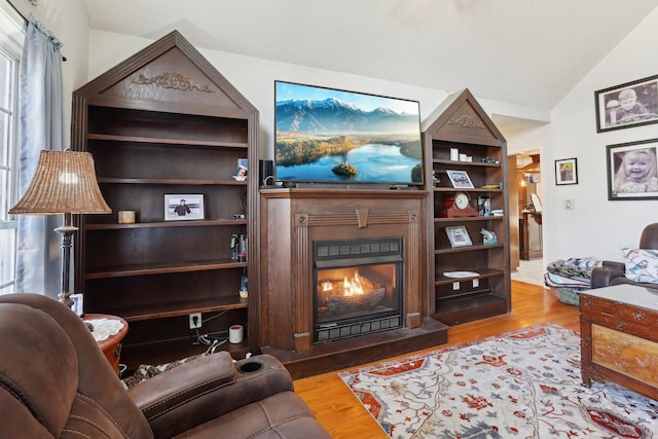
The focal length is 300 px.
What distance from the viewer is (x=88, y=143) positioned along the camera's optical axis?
2246 mm

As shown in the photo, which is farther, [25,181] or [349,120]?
[349,120]

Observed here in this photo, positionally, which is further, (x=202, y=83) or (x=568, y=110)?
(x=568, y=110)

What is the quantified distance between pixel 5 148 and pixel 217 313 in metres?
1.75

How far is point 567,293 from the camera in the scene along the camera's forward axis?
372cm

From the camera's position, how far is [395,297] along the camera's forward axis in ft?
9.18

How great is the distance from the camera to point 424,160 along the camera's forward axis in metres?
3.16

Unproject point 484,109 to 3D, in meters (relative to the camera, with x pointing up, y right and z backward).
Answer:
(1.46, 2.07, -3.98)

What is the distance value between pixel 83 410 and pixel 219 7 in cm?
274

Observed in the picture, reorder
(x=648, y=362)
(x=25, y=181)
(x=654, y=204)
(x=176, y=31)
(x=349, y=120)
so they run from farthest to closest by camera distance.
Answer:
(x=654, y=204), (x=349, y=120), (x=176, y=31), (x=648, y=362), (x=25, y=181)

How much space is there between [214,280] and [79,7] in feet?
7.23

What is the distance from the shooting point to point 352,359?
2.39m

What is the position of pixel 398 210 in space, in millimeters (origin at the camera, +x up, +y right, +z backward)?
(85, 637, -2750)

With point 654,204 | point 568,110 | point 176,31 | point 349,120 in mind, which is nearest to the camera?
point 176,31

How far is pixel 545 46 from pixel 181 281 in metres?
4.58

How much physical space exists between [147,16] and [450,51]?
286 centimetres

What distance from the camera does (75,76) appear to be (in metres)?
2.07

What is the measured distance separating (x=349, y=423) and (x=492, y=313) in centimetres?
242

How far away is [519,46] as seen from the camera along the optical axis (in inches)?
132

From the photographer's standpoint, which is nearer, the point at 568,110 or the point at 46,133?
the point at 46,133

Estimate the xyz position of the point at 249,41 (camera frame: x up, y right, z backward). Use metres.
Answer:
(1.58, -0.71, -2.66)

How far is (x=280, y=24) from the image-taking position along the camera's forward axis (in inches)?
102

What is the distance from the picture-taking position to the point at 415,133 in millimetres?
3078
